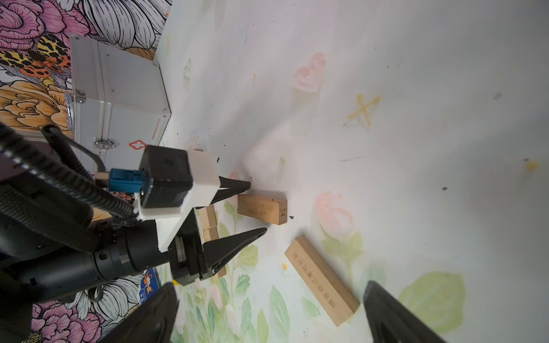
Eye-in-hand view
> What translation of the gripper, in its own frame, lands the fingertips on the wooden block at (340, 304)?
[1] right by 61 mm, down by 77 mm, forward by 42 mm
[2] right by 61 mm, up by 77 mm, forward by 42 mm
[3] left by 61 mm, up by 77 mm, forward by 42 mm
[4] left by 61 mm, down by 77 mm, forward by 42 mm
1
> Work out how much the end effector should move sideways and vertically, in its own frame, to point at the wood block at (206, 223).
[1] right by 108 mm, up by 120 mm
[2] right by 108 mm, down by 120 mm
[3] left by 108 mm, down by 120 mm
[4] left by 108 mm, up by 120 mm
3
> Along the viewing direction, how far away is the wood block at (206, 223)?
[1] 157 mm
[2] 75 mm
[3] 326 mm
3
